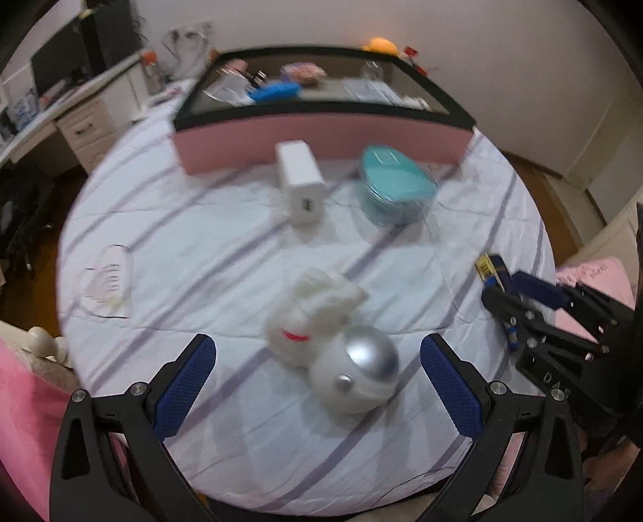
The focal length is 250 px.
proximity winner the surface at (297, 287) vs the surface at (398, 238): The surface at (297, 287)
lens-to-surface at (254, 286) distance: 0.147 meters
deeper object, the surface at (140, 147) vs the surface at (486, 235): The surface at (140, 147)
